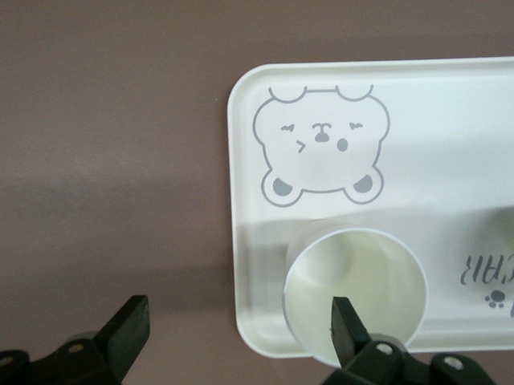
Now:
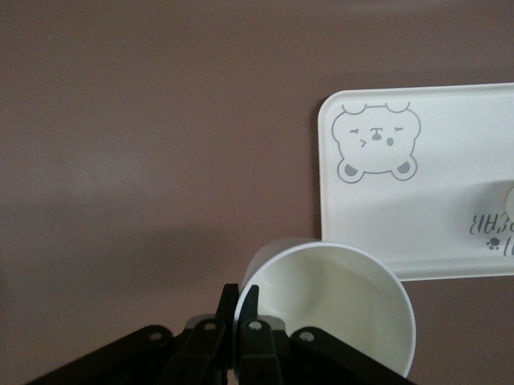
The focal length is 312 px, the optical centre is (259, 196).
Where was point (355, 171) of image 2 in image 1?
[289, 188]
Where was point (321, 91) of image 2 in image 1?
[234, 66]
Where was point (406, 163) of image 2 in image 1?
[367, 177]
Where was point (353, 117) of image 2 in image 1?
[286, 107]
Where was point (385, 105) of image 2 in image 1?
[336, 89]
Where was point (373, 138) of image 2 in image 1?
[317, 139]
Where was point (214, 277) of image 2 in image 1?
hidden
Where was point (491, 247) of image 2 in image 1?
[491, 304]
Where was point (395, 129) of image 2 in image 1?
[351, 126]
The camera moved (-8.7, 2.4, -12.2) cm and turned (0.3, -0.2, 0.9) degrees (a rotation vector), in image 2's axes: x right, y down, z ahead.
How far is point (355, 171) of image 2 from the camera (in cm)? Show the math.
Same point in image 1: (289, 188)
Lens distortion: small
Corrected for the turn = (289, 188) rotated by (-0.3, 0.2, -0.9) degrees = (290, 189)
Shift in x = 290 − 355 = -65 px
Pixels from centre = 290 − 259 = 31 px
Depth = (focal length × move right − pixels from centre × move ahead) / shift = (312 × (-8.7) − 31 × (-12.2)) / (-65) = (-2714.4 − (-378.2)) / (-65) = -2336.2 / (-65) = 35.9 cm
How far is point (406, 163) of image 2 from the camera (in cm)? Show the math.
Same point in image 1: (367, 177)
Lens distortion: small
Corrected for the turn = (367, 177) rotated by (-0.3, 0.2, -0.9) degrees = (368, 177)
Shift in x = 368 − 406 = -38 px
Pixels from centre = 368 − 259 = 109 px
Depth = (focal length × move right − pixels from centre × move ahead) / shift = (312 × (-8.7) − 109 × (-12.2)) / (-38) = (-2714.4 − (-1329.8)) / (-38) = -1384.6 / (-38) = 36.4 cm
